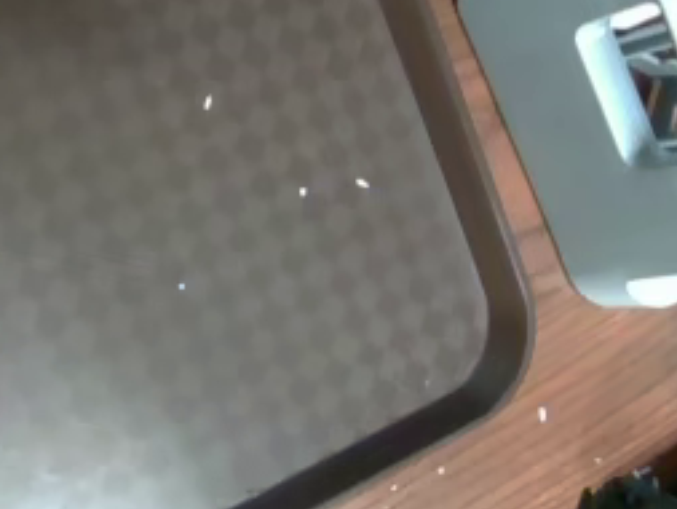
Where along the depth axis is the spot at <667, 194>, counting from the camera in inches? Leave out the unit. Answer: 15.0
How far does the spot at <140, 285> lie from the point of view of this shot in inches? Leave out the unit. Answer: 13.7
Range to the spot at <584, 154> in inches? Leave out the unit. Answer: 15.9
